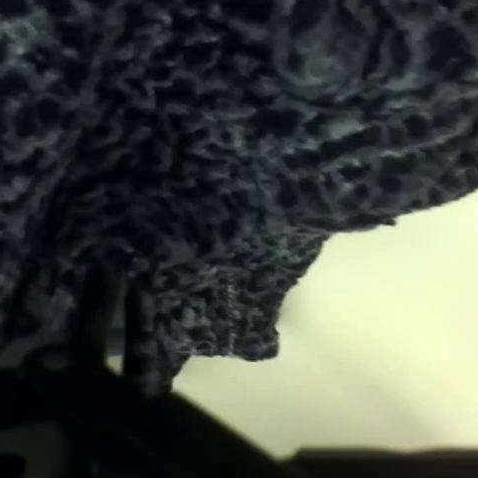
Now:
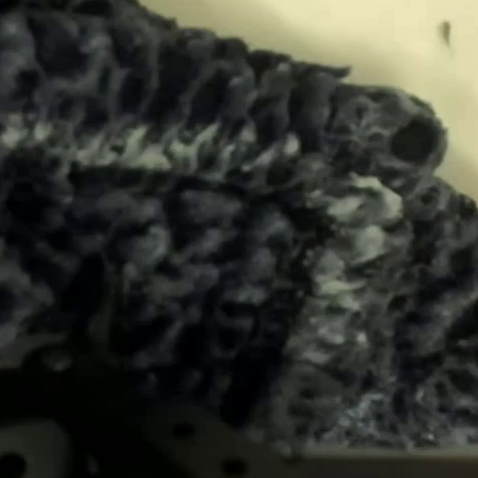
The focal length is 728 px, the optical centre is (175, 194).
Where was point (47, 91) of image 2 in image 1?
out of view
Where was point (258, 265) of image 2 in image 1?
out of view
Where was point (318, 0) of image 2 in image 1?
out of view
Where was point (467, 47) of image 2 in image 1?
out of view
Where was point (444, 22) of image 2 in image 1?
out of view
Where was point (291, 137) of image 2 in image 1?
out of view
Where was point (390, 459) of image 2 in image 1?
on the gripper
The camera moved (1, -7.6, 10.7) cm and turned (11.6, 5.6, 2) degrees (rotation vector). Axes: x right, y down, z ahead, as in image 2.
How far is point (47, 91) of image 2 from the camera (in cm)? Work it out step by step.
Match in image 1: out of view, so can't triangulate
Depth by eye ≈ 12.6 cm
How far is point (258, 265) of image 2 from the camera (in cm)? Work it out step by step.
Match in image 1: out of view, so can't triangulate
Depth by eye ≈ 14.2 cm
